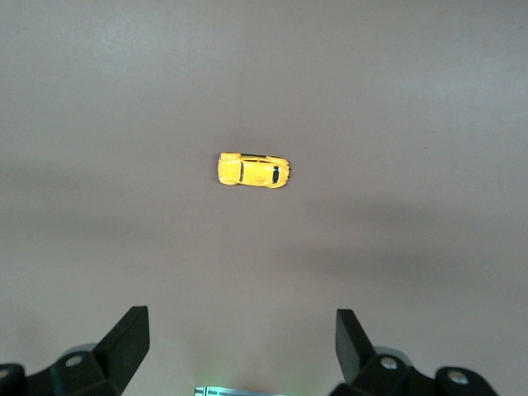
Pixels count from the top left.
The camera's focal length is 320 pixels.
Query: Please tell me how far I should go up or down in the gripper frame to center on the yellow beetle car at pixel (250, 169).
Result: 0.07 m up
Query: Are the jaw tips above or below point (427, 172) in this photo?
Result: below
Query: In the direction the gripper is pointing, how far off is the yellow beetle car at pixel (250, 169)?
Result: 0.30 m
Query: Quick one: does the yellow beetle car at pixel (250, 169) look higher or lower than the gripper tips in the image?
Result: higher
